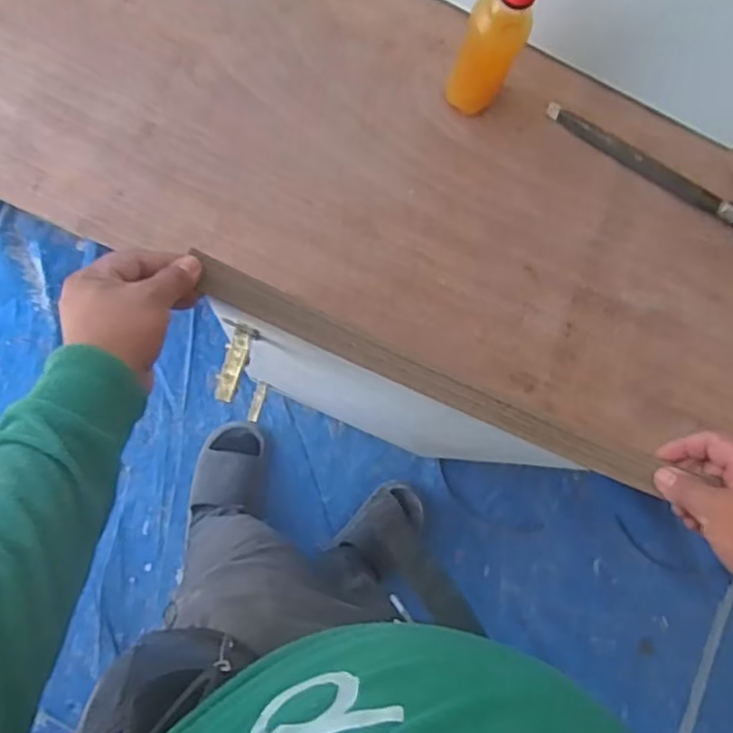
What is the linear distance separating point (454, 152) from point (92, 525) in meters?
0.470

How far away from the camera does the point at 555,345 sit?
0.654 metres

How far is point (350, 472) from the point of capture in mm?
1246

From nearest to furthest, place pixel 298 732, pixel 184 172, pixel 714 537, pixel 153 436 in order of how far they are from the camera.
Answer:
pixel 298 732, pixel 714 537, pixel 184 172, pixel 153 436

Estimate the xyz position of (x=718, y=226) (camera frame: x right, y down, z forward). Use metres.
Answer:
(0.362, -0.144, 0.673)

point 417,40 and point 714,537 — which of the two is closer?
point 714,537

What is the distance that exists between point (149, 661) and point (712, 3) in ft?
2.329

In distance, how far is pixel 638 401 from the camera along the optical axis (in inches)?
25.63

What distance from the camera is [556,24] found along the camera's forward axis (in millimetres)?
630

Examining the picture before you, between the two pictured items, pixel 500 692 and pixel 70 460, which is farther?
pixel 70 460

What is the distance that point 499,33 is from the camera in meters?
0.531

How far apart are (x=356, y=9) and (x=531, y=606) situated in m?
1.075

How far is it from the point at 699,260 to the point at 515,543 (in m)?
0.759

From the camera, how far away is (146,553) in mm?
1205

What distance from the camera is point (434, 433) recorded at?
1.257 m

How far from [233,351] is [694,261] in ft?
1.534

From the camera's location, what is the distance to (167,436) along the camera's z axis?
122.8cm

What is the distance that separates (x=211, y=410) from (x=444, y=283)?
70.6 centimetres

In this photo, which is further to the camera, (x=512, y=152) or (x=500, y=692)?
(x=512, y=152)

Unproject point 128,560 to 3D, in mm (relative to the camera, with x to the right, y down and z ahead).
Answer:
(-425, 349, 1207)

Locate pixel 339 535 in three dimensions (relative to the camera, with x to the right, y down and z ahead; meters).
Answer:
(-0.049, 0.312, 1.223)

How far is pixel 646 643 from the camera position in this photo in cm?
127.4

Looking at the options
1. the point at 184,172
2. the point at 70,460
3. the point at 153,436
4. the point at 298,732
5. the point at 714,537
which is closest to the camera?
the point at 298,732
